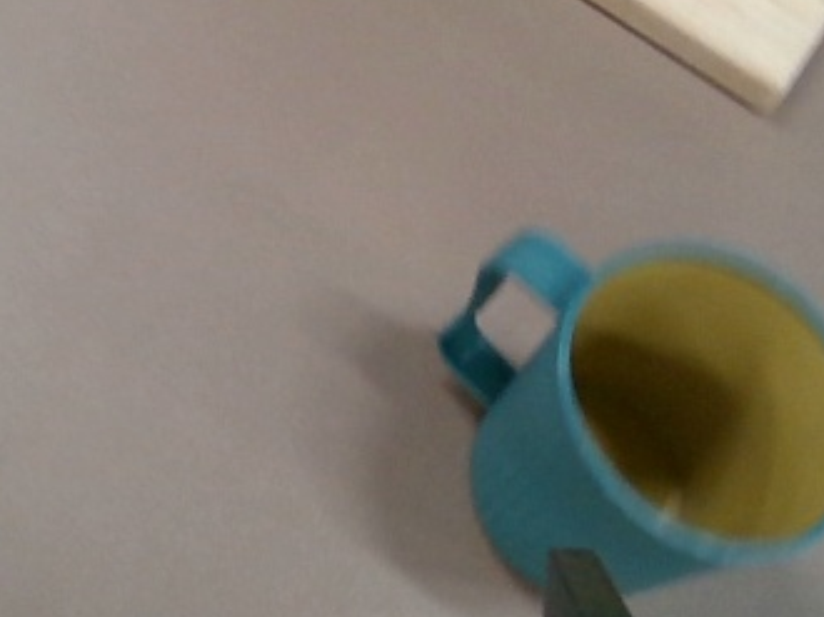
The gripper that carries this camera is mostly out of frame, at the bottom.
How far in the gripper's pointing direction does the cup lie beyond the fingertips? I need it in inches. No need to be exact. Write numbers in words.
six inches
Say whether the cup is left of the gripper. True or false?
false
